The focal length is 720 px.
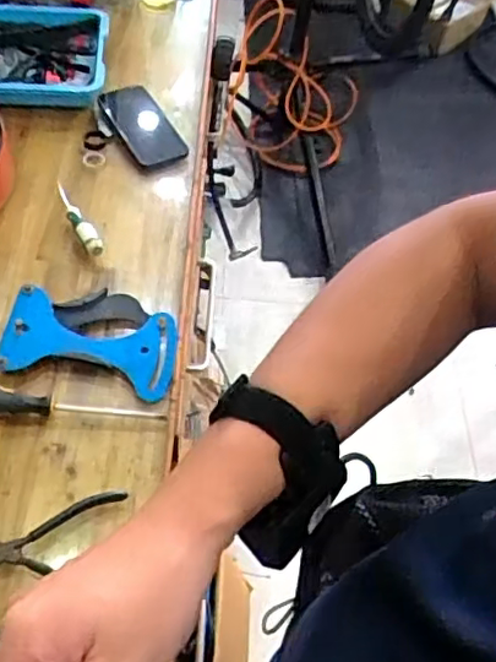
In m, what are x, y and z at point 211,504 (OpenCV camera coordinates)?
(-0.017, 0.079, 0.329)

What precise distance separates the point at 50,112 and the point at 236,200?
105.5 cm

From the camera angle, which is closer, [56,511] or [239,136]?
[56,511]

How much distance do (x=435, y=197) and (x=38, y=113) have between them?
186.2 centimetres

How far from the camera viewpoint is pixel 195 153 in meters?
1.074

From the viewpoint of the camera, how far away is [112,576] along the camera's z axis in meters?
0.300

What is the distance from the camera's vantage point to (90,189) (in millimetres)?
996

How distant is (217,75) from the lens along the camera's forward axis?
4.340 ft

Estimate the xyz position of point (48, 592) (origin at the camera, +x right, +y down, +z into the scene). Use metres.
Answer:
(-0.083, 0.109, 0.298)

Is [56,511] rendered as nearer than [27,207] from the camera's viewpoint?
Yes

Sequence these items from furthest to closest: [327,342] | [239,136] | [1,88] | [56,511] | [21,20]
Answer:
[239,136]
[21,20]
[1,88]
[56,511]
[327,342]

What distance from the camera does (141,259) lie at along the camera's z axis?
93.7cm

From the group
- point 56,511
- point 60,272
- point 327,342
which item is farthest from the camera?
point 60,272

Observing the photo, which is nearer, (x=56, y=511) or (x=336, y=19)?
(x=56, y=511)

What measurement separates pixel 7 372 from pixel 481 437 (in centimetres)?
135.7

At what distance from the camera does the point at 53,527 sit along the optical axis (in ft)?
2.272

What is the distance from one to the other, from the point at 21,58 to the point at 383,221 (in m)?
1.587

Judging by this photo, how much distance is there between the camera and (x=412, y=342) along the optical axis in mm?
394

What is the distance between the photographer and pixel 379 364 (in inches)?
15.11

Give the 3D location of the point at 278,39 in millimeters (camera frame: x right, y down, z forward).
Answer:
(97, -929, 2309)

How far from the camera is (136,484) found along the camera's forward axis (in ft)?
2.461

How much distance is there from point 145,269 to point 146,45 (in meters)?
0.573

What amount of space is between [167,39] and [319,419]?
1.148 meters
